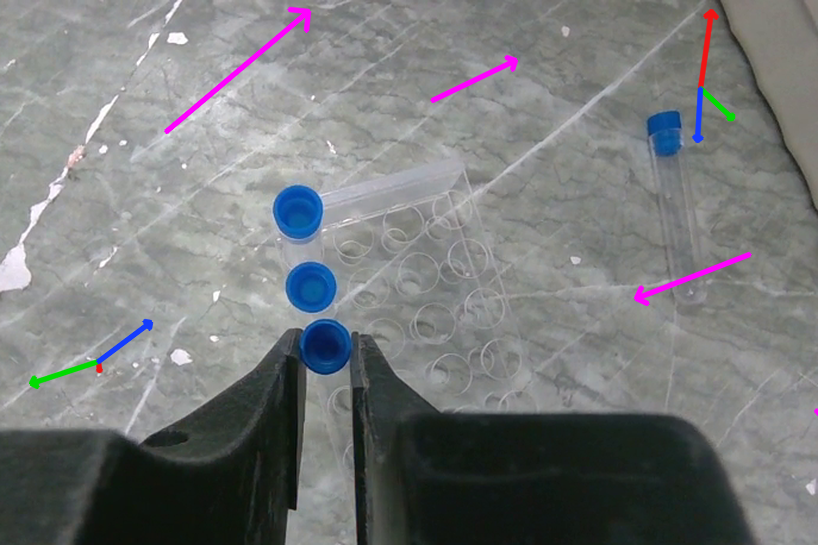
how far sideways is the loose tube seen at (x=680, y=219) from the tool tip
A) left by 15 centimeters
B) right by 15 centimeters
B)

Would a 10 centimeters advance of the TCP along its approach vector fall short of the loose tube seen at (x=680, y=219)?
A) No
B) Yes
A)

